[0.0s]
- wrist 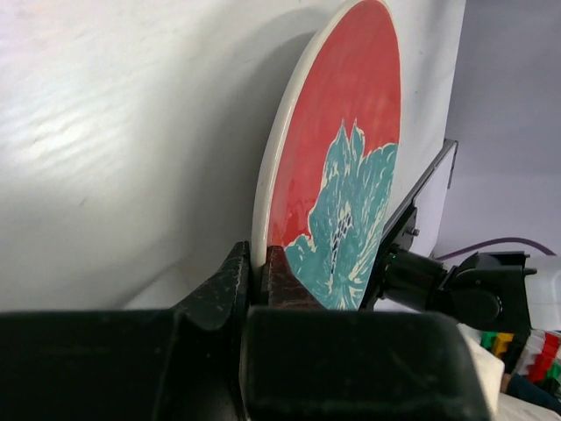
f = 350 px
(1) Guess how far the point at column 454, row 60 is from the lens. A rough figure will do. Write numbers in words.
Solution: forty-four centimetres
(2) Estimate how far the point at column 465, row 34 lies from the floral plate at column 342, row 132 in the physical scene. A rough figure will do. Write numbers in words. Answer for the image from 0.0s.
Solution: forty centimetres
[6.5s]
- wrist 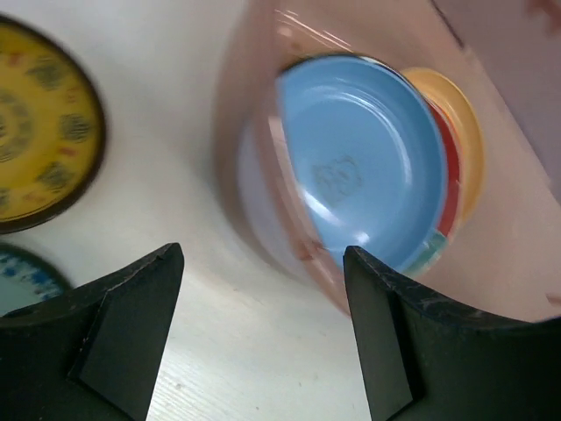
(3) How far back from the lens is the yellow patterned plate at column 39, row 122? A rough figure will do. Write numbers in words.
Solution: twenty-five centimetres
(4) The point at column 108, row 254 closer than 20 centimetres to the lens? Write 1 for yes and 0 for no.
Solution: 0
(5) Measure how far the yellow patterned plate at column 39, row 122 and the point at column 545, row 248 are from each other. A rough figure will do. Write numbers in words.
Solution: seventy-five centimetres
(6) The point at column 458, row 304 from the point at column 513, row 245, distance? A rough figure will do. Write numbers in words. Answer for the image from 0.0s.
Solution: thirty-six centimetres
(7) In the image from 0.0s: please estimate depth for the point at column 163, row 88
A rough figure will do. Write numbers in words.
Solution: twelve centimetres
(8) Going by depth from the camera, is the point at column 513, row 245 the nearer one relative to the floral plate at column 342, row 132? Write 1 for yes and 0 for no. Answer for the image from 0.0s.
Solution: 0
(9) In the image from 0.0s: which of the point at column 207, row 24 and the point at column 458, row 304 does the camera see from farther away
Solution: the point at column 458, row 304
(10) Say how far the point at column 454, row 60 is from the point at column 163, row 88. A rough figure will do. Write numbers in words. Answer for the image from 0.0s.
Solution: forty-five centimetres
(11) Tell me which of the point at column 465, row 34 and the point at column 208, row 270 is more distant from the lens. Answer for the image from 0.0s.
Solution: the point at column 465, row 34
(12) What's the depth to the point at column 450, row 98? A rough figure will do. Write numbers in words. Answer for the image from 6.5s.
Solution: forty-three centimetres
